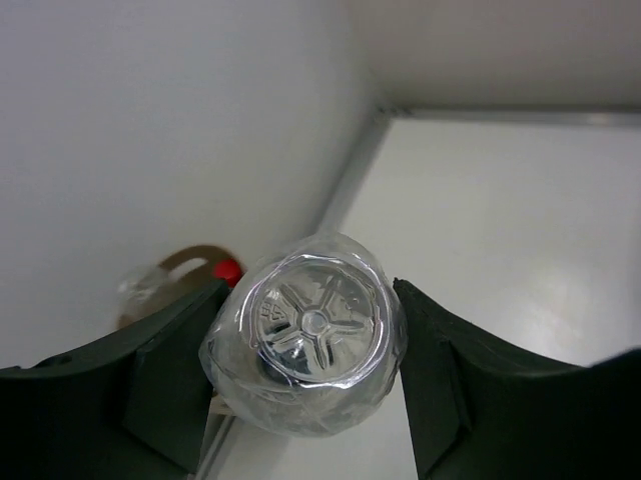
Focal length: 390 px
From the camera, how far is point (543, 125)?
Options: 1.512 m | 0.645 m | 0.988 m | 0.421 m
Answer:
0.645 m
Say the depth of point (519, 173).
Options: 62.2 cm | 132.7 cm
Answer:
62.2 cm
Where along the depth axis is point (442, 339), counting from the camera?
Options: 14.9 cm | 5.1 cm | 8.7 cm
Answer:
8.7 cm
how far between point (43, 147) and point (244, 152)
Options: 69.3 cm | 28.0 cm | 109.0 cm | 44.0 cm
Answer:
28.0 cm
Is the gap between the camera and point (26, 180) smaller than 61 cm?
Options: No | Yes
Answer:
Yes
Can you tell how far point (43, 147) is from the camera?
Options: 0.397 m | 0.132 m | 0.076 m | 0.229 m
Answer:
0.397 m
